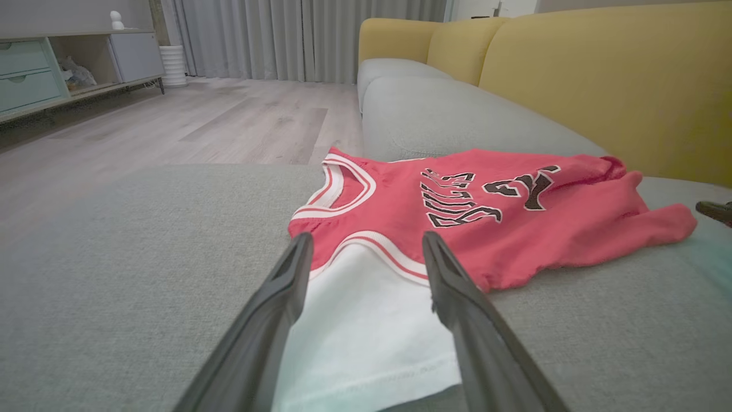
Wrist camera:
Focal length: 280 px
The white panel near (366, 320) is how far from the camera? 0.164 m
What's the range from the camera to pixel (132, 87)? 2.414 m
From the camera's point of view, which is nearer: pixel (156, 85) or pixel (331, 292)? Pixel (331, 292)
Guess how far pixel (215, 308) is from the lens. 0.181 m
